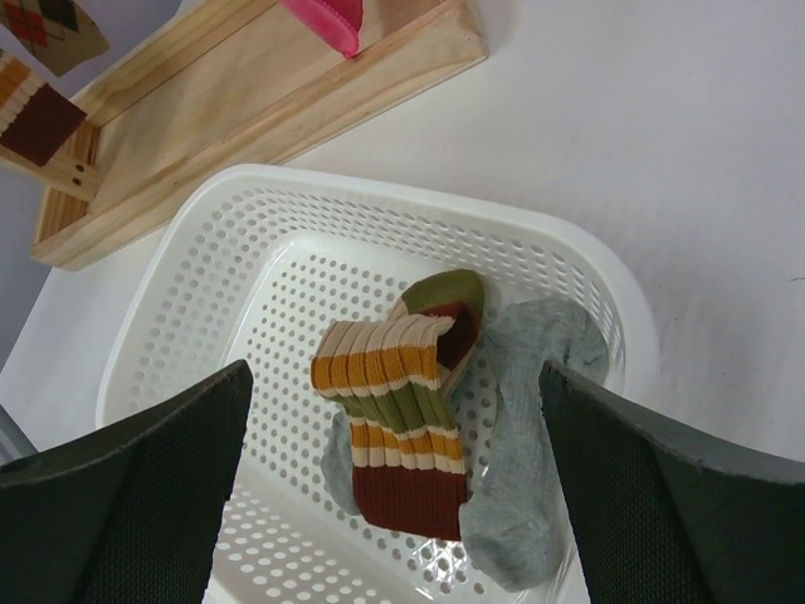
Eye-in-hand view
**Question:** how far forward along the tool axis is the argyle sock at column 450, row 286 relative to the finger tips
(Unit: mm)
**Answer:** ~129mm

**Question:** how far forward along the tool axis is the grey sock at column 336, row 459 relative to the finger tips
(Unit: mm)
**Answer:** ~51mm

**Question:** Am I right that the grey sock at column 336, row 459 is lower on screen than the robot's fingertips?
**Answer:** Yes

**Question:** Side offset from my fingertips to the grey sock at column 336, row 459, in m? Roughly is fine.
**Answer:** Left by 0.04m

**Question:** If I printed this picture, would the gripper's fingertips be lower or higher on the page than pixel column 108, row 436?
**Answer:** Higher

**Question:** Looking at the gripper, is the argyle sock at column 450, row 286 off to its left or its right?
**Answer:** Right

